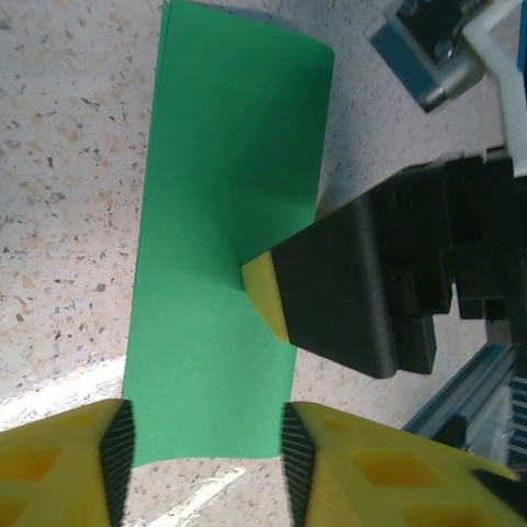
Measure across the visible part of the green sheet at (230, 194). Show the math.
True span ≈ 20.5 cm
Opposite edges: (202, 456), (249, 21)
Span in the image = √((249 − 202)² + (456 − 21)²) = 438 px
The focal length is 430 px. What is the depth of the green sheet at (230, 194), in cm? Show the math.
Depth = focal length × true span / span in the image = 430 × 20.5 / 438 = 20.1 cm
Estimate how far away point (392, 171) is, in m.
0.307
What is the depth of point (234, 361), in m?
0.207
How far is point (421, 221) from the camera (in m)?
0.127
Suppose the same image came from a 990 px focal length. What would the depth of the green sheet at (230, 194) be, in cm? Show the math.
Depth = focal length × true span / span in the image = 990 × 20.5 / 438 = 46.3 cm
